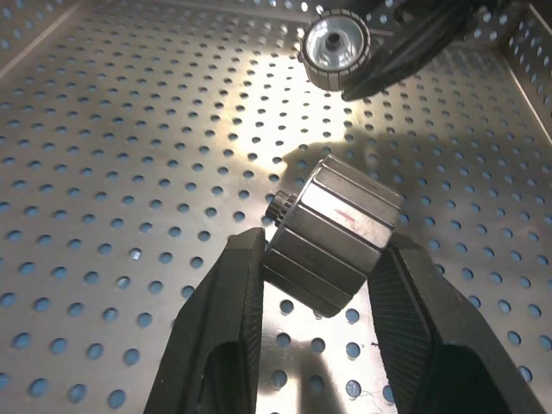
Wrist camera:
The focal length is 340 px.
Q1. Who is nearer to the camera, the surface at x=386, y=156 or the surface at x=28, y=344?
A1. the surface at x=28, y=344

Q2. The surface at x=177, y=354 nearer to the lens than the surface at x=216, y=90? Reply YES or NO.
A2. YES

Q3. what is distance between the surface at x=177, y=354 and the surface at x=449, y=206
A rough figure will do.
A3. 189 mm

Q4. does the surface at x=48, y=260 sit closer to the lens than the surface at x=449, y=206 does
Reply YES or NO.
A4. YES

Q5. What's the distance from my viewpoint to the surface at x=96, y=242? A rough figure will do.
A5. 166 mm

